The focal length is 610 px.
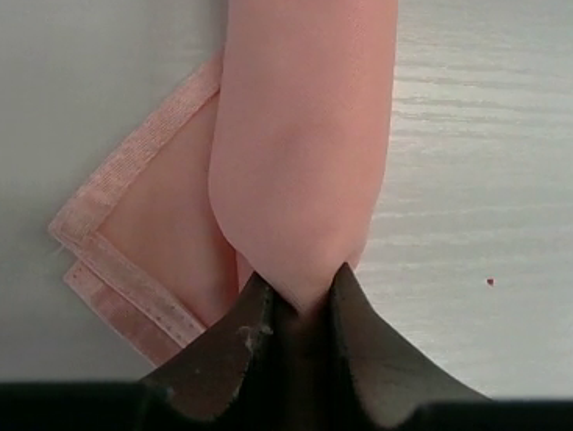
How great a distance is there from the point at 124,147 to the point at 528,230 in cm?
11.2

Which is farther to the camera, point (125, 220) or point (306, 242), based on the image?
point (125, 220)

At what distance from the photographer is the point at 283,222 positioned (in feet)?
0.416

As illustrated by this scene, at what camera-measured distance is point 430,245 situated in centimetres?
16.6

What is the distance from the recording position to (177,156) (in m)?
0.152

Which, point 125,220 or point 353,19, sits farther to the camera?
point 125,220

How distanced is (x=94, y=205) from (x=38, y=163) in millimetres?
16

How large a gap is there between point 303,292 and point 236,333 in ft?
0.081

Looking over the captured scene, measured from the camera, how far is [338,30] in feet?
0.422

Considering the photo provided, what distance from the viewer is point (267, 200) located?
12.9 centimetres

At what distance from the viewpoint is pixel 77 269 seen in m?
0.149

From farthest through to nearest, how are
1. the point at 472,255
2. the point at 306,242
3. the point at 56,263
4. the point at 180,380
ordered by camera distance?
1. the point at 472,255
2. the point at 56,263
3. the point at 306,242
4. the point at 180,380

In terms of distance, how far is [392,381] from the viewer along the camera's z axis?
3.20 inches

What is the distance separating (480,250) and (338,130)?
65 mm

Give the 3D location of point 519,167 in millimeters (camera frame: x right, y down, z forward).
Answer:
(66, -13, 170)

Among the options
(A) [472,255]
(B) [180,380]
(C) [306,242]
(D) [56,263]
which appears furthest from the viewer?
(A) [472,255]

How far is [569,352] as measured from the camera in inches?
6.92

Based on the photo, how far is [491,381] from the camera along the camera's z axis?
0.171m

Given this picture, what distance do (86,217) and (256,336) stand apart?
0.067 meters

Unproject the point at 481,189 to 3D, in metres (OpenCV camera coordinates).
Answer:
(0.054, -0.007, 0.168)

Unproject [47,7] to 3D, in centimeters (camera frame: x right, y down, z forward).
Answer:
(-5.7, -4.9, 14.5)

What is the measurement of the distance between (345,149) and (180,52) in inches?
2.04

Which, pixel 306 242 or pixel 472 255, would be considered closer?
pixel 306 242
